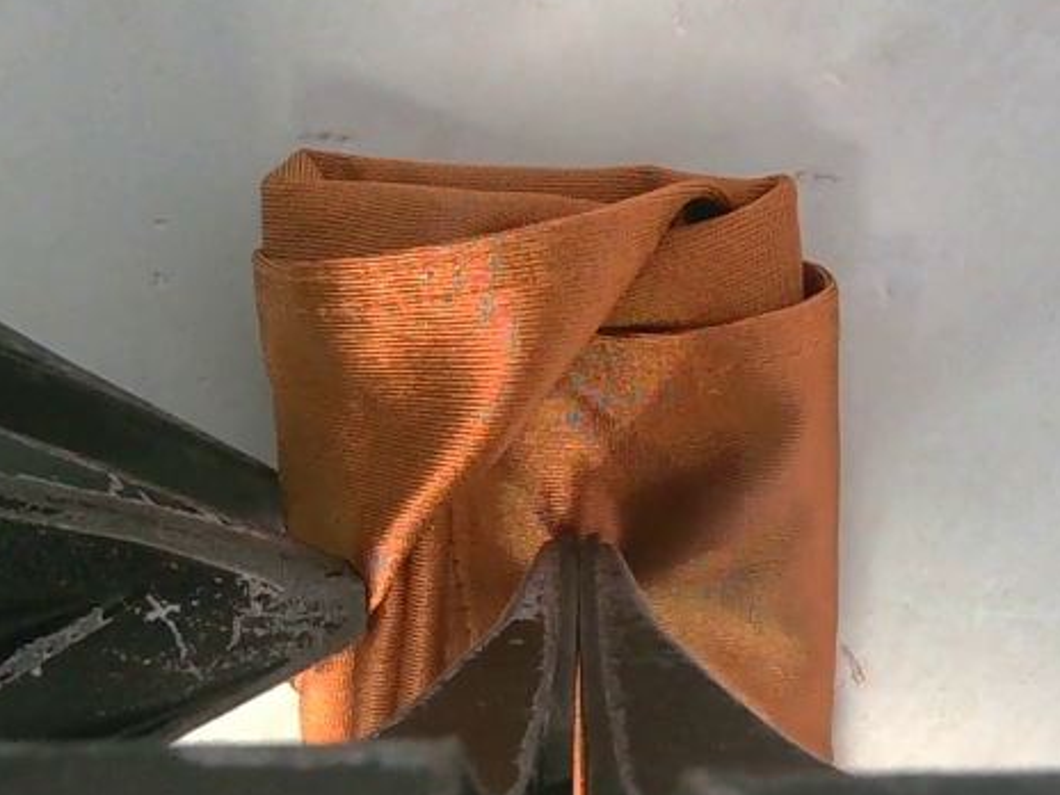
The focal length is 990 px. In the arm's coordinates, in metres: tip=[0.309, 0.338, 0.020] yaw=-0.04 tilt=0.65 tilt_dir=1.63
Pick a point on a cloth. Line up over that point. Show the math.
Cloth: at (549, 330)
Spot straight below the gripper: (582, 545)
Gap right in the image ≈ -0.002 m
Gap up in the image ≈ 0.038 m
Image right, in the arm's axes = (cos(yaw), sin(yaw)) = (cos(-0.04), sin(-0.04)) = (0.999, -0.040)
Image up, in the arm's axes = (-sin(yaw), cos(yaw)) = (0.040, 0.999)
Move = gap right · image right + gap up · image up = -0.002 · (0.999, -0.040) + 0.038 · (0.040, 0.999) = (0.000, 0.038) m
Target = tip + move = (0.309, 0.338) + (0.000, 0.038) = (0.309, 0.376) m
Distance to move = √(0.000² + 0.038²) = 0.038 m
Lined up already (within 0.02 m)? 0.038 ≥ 0.02, so no
